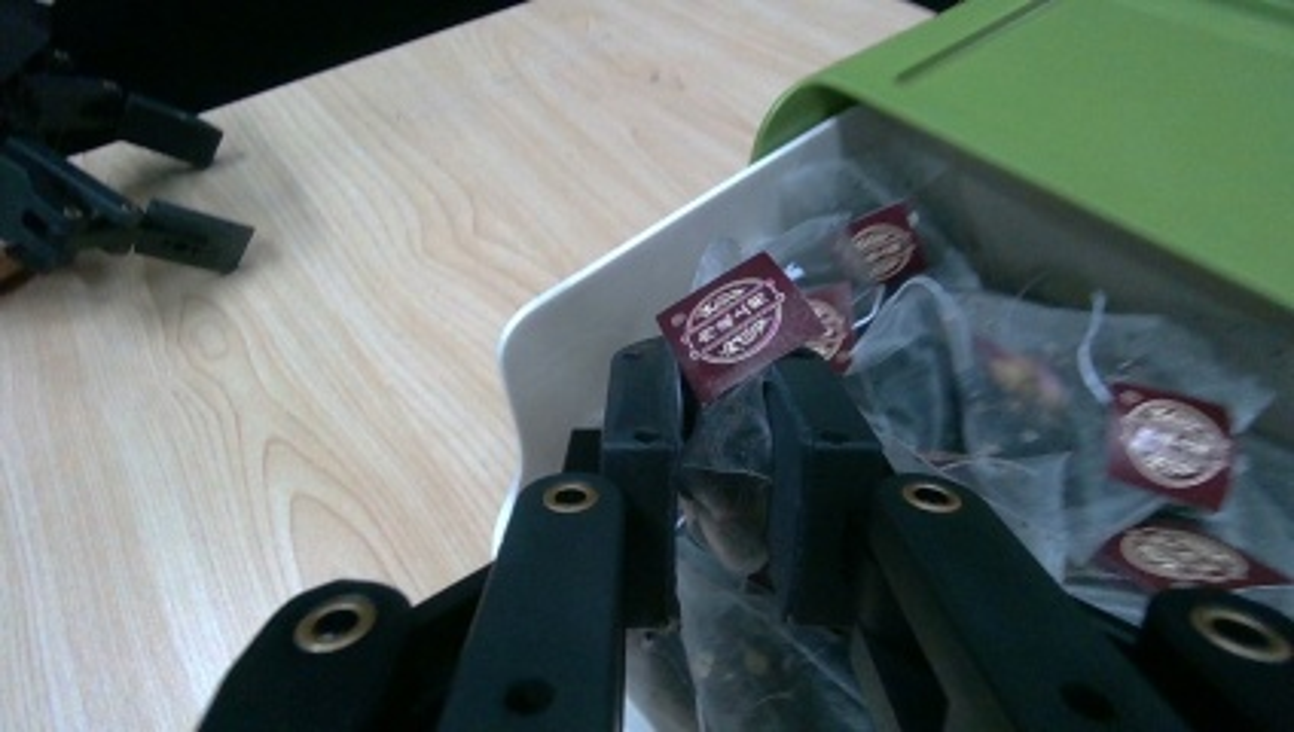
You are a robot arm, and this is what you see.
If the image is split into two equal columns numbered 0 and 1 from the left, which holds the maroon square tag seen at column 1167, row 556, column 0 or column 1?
column 1

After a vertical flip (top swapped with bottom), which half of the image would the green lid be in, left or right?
right

